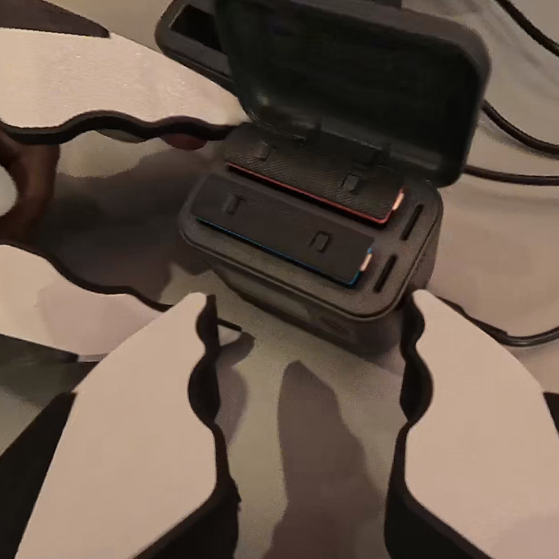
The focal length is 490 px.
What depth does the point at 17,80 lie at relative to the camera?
0.150 meters

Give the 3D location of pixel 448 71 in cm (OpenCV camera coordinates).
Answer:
(3.9, -4.7, 11.5)

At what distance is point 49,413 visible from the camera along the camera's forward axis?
0.088m

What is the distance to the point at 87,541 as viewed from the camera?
0.211 ft

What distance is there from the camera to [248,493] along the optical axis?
168 mm

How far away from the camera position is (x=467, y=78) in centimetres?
11.3

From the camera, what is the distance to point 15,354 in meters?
0.152

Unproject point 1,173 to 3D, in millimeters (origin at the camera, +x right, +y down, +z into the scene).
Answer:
(-92, -34, 176)

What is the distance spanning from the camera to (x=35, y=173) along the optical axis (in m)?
0.197

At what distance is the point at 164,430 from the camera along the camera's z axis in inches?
3.24

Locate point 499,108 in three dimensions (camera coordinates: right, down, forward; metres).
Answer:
(0.095, -0.071, 0.210)

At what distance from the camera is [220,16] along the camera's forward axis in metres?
0.143
